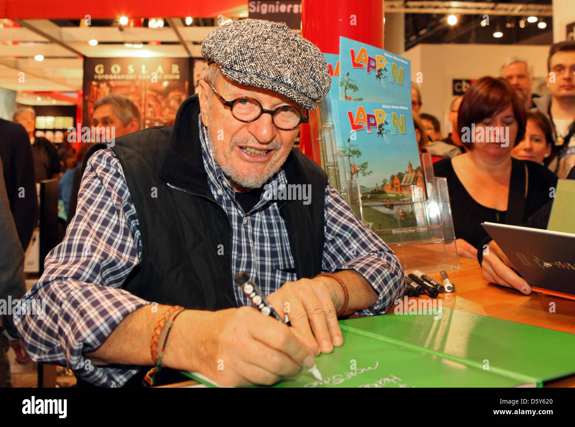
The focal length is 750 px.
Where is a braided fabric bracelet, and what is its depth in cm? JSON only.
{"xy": [159, 364], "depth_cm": 81.4}
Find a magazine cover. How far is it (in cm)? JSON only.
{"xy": [380, 162], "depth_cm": 129.3}
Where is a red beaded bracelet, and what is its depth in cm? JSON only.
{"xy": [344, 292], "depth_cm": 99.4}
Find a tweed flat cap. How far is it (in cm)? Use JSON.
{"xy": [270, 59], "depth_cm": 99.3}
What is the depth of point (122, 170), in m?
0.99
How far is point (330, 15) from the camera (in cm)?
145.6
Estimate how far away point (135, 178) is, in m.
0.99
